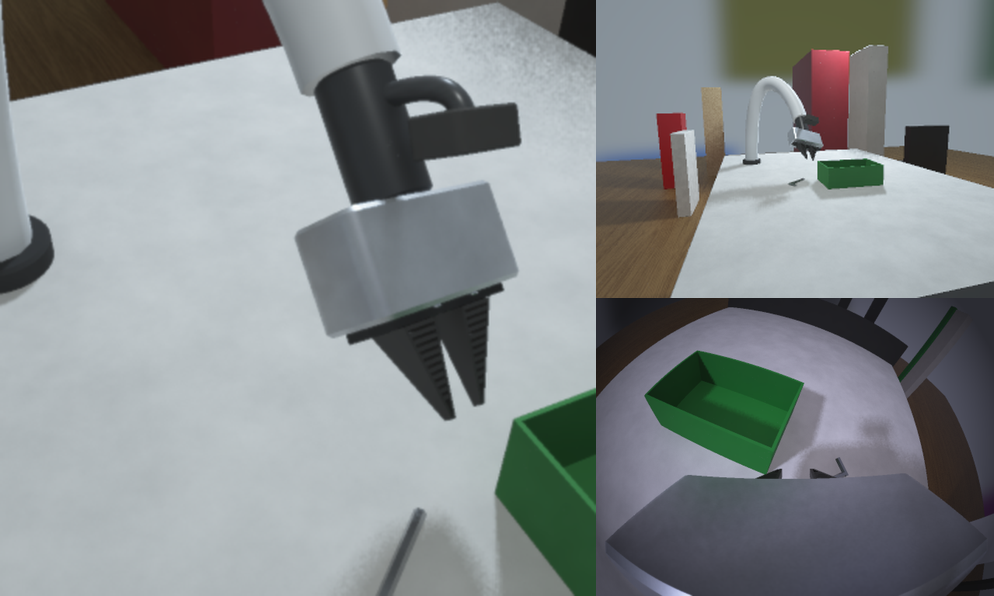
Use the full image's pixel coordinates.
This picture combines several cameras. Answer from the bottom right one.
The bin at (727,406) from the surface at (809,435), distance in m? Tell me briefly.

About 0.141 m.

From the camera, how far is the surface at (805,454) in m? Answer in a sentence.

It's roughly 0.236 m from the lens.

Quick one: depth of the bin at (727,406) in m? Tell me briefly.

Looks like 0.237 m.

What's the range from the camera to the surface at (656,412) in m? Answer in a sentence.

The camera is 0.159 m from the surface at (656,412).

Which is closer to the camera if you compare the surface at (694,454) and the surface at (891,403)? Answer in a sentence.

The surface at (694,454) is closer to the camera.

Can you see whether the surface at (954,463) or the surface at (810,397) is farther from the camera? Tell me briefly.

The surface at (954,463), by depth.

